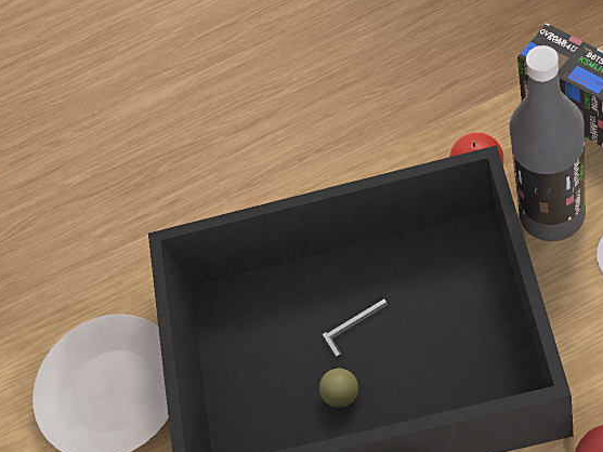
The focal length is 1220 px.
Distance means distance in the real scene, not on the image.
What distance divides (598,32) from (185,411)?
54.36 inches

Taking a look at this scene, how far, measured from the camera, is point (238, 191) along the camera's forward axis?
2.33 m

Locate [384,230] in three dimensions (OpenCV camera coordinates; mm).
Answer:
(98, 6, 1423)

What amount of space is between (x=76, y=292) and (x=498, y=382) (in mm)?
1162

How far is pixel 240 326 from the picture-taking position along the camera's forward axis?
1.42 metres

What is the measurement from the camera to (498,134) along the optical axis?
147.7 cm

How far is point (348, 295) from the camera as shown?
1410mm

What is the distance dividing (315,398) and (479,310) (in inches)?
8.19

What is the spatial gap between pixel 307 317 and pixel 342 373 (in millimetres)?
108

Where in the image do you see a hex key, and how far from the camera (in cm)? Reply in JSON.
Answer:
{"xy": [349, 324], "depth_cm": 138.4}

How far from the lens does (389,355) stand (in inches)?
53.68

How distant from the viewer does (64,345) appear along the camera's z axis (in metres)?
1.44

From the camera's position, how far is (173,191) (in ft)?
7.73

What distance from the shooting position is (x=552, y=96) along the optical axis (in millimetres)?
1185

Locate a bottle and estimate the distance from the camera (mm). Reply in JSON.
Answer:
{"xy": [548, 153], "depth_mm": 1231}

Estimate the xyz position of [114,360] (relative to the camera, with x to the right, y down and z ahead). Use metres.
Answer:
(-0.219, 0.158, 1.432)
